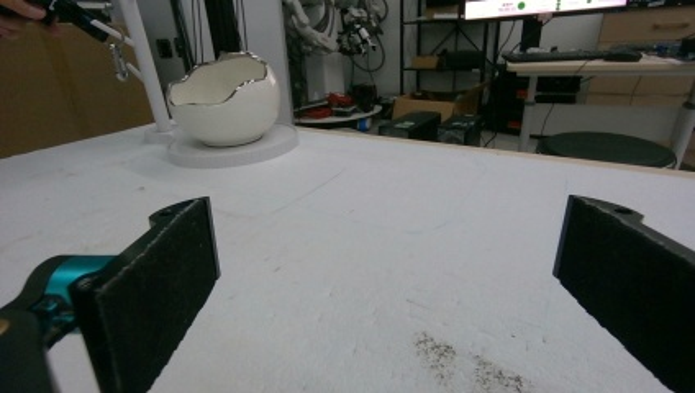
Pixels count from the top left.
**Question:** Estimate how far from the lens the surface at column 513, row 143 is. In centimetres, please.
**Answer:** The depth is 245 centimetres.

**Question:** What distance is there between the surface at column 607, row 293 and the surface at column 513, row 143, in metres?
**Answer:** 2.64 metres

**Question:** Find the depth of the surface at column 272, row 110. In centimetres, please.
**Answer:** It's 44 centimetres away.

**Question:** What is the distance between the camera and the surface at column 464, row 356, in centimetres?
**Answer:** I'd estimate 16 centimetres.

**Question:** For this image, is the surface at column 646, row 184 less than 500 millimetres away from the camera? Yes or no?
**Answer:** yes

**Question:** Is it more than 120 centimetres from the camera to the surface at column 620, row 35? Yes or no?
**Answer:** yes

